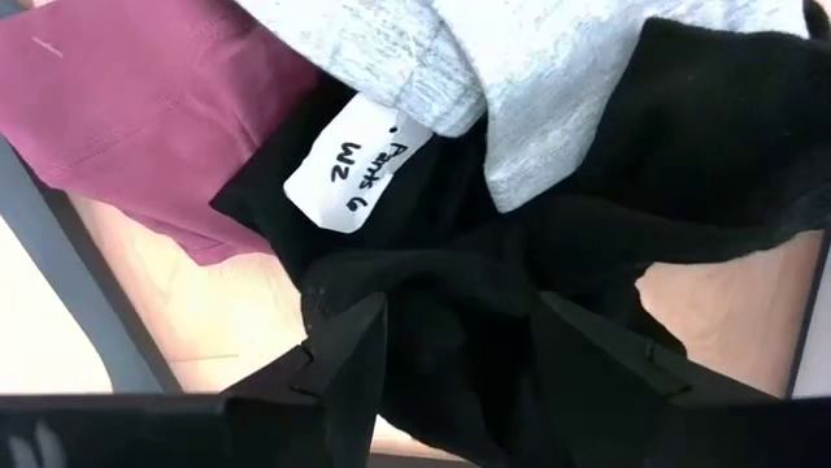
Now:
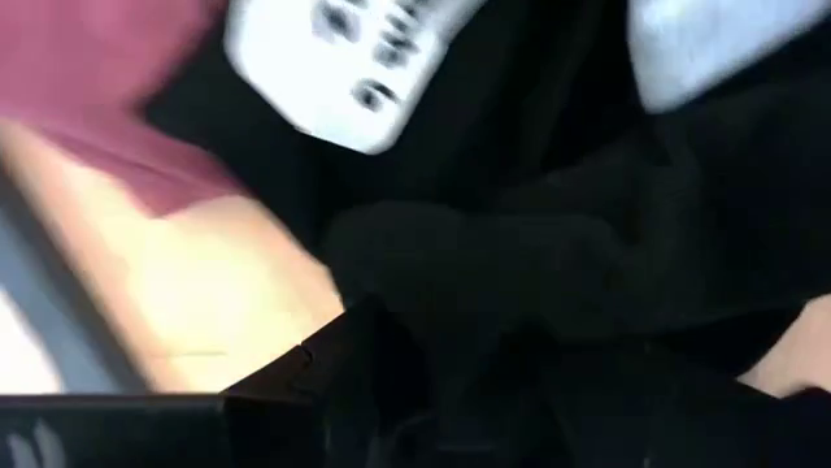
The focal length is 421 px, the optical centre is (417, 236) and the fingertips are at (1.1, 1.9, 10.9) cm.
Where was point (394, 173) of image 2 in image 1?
[363, 241]
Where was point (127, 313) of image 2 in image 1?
[164, 329]
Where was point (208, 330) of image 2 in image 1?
[226, 340]
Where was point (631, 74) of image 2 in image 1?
[490, 198]
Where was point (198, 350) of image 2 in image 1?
[217, 354]
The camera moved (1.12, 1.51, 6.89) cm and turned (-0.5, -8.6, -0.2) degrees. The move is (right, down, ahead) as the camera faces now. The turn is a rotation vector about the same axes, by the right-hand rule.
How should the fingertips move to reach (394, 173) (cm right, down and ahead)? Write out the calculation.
Match in image 1: (363, 241)
Lens distortion: small
Without the rotation = (363, 241) rotated by (0.5, 8.6, 0.2) degrees = (426, 237)
Shift in y = 237 - 173 = 64 px
Pixels from centre = 237 - 236 = 1 px
Depth = (focal length * move down - pixels from centre * move ahead) / shift = (421 * 1.51 - 1 * 6.89) / 64 = (635.71 - 6.89) / 64 = 628.82 / 64 = 9.8 cm
Right of the camera = (x - centre x) * depth / focal length = (394 - 417) * 9.8 / 421 = -0.5 cm
Down from the camera = (y - centre y) * depth / focal length = (173 - 236) * 9.8 / 421 = -1.5 cm
Offset = (right, down, depth) - fingertips = (-0.5, -1.5, 9.8) - (1.1, 1.9, 10.9) = (-1.6, -3.4, -1.1) cm
Between the fingers? no
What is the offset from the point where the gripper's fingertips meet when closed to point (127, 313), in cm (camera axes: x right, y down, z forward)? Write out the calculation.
Match in image 1: (164, 329)
Lens distortion: small
Without the rotation = (164, 329) rotated by (0.5, 8.6, 0.2) degrees = (244, 318)
Shift in x = 244 - 127 = 117 px
Pixels from centre = 244 - 417 = -173 px
Depth = (focal length * move right - pixels from centre * move ahead) / shift = (421 * 1.12 - (-173) * 6.89) / 117 = (471.52 - (-1191.97)) / 117 = 1663.49 / 117 = 14.2 cm
Right of the camera ≈ -9.9 cm
Down from the camera ≈ 2.7 cm
Offset = (right, down, depth) - fingertips = (-9.9, 2.7, 14.2) - (1.1, 1.9, 10.9) = (-11.0, 0.8, 3.3) cm
Between the fingers? no
